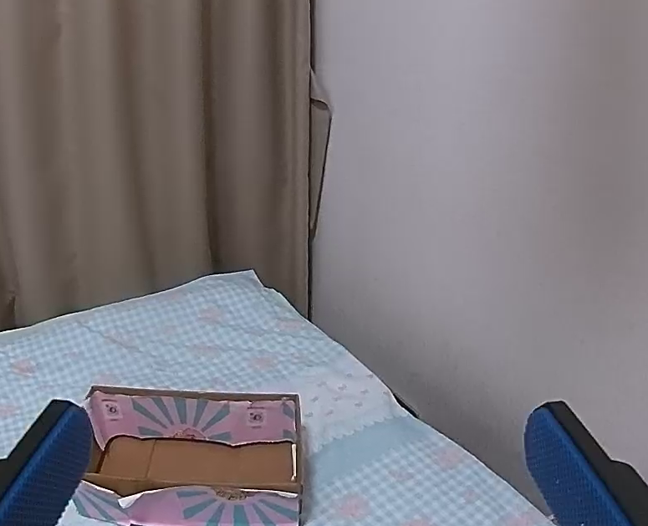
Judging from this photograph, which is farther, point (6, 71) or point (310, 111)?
point (310, 111)

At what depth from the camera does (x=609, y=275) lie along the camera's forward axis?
0.621 meters

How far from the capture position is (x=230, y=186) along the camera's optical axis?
46.73 inches

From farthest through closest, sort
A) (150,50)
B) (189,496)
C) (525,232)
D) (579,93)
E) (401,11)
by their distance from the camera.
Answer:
1. (150,50)
2. (401,11)
3. (525,232)
4. (579,93)
5. (189,496)

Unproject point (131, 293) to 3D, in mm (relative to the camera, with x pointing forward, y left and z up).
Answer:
(1112, 438, -71)

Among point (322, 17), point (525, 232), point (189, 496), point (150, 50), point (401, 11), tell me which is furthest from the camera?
point (322, 17)

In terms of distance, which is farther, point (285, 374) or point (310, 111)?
point (310, 111)

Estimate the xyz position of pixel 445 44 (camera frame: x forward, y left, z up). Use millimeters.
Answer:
(775, -202, 358)

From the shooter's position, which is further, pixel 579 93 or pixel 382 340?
pixel 382 340

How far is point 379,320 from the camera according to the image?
109.3 cm

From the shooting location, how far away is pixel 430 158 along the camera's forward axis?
34.23 inches

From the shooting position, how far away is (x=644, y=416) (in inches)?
23.51

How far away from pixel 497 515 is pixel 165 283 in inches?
34.87

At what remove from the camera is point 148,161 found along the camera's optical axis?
3.405 feet

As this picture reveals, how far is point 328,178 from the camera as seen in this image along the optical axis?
1.142 metres

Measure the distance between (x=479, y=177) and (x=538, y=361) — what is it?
30.7 centimetres

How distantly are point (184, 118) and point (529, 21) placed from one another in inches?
28.22

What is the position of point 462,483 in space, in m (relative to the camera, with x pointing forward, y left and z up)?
(0.673, -0.202, -0.318)

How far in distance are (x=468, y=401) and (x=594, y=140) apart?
0.525 m

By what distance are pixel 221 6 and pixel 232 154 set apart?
0.344 meters

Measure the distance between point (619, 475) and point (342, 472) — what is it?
2.182ft

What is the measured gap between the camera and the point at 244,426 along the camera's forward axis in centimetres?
70.7

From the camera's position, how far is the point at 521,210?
730 mm
